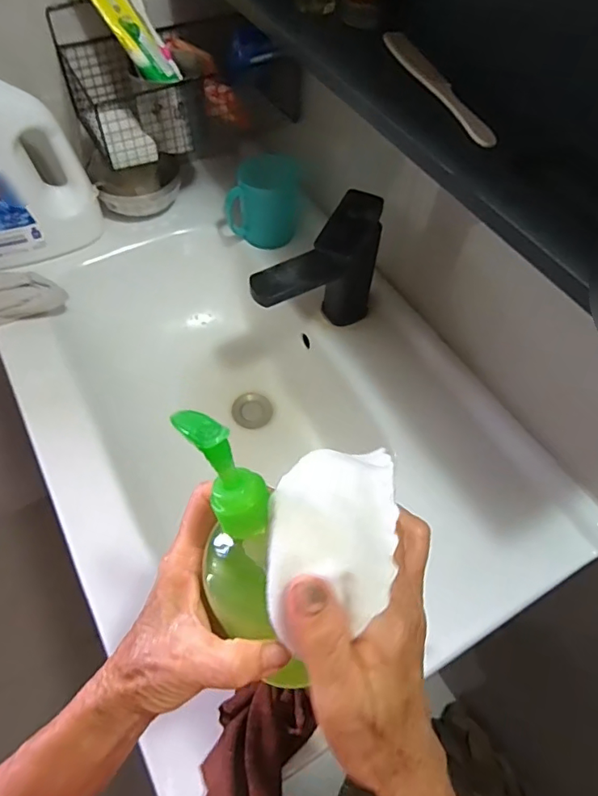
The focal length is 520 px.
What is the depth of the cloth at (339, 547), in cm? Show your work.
Endpoints: (357, 455), (354, 638)
Physical span ≈ 8.5 cm
Span in the image = √((357 - 354)² + (638 - 455)²) = 183 px
Distance = focal length × physical span / span in the image = 520 × 8.5 / 183 = 24.2 cm
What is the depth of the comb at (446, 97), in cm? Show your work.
Endpoints: (386, 32), (495, 146)
Physical span ≈ 13.0 cm
Span in the image = √((495 - 386)² + (146 - 32)²) = 158 px
Distance = focal length × physical span / span in the image = 520 × 13.0 / 158 = 42.8 cm
